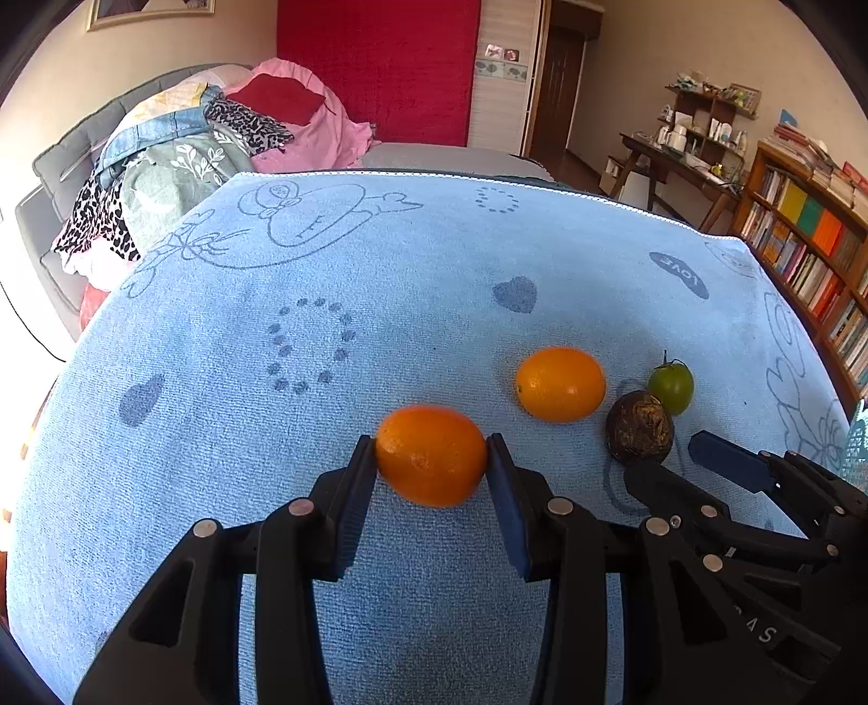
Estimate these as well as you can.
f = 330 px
**Question:** From which side of the photo should a sideways-moving cover start so that the orange fruit near 432,454 stays visible longer than the dark brown fruit near 640,429, left or right?
**Answer:** Right.

**Question:** After turning this image 90 degrees to the left, is the blue towel near 302,307 in the top or bottom half?
**Answer:** Bottom.

**Question:** Stitching this image onto the left end of a panorama, would the dark brown fruit near 640,429 sit nearer the stitch line than the far edge?
**Answer:** Yes.

